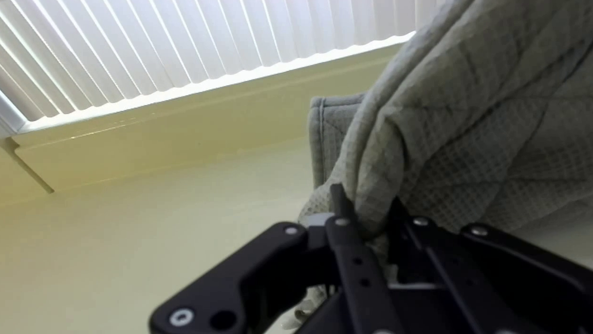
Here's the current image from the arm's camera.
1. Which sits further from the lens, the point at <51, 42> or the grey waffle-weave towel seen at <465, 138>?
The point at <51, 42>
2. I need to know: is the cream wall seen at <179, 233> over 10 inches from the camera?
Yes
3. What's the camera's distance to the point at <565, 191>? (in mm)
~161 millimeters
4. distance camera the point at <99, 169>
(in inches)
~18.1 inches
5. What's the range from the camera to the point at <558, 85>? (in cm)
~14.1 centimeters
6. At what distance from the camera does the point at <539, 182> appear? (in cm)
~16.0 centimeters
